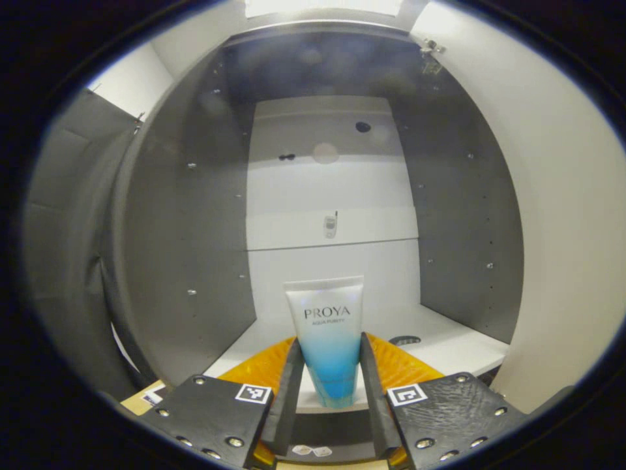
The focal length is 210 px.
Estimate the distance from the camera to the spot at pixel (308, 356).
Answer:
Somewhere near 119 millimeters.
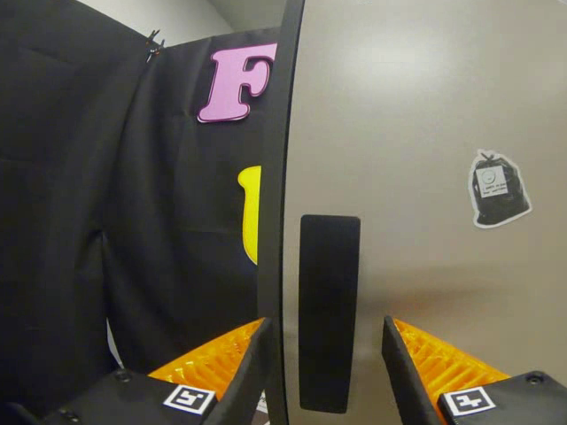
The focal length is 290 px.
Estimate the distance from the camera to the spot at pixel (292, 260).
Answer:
Somewhere near 176 millimeters.
